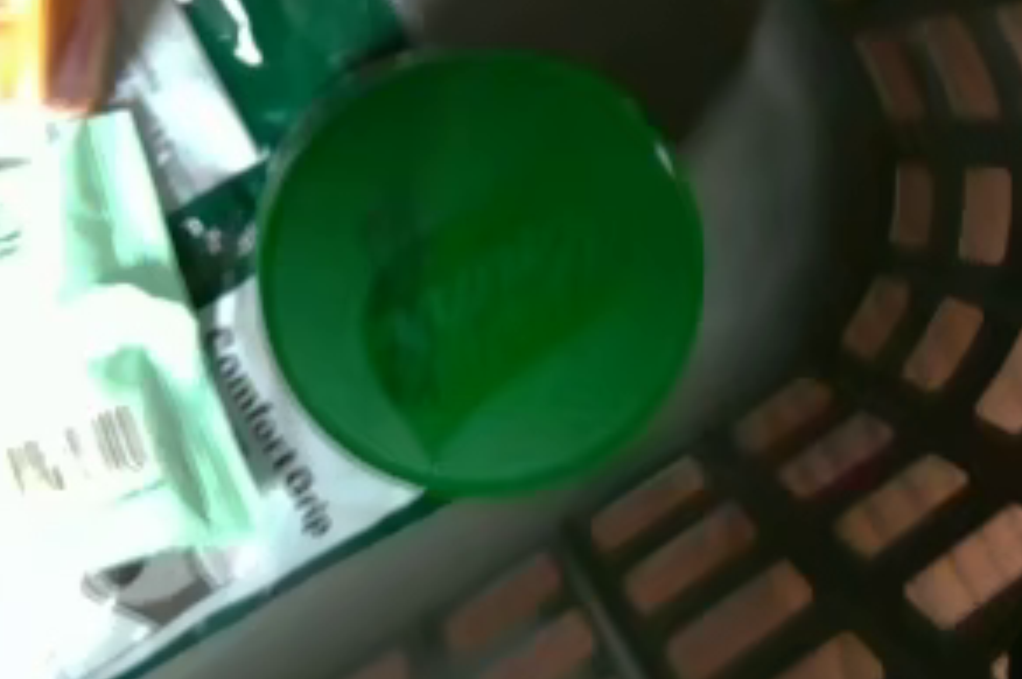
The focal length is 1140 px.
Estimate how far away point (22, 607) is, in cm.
22.4
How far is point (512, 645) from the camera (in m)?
0.214
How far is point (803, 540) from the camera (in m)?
0.193
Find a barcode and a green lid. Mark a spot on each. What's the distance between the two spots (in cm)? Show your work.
Barcode: at (96, 453), depth ≈ 21.2 cm
Green lid: at (484, 239), depth ≈ 15.9 cm
Difference across the image ≈ 8.3 cm
Depth difference = 21.2 - 15.9 = 5.3 cm
Total distance = √(difference across the image² + depth difference²) = √(8.3² + 5.3²) = 9.8 cm
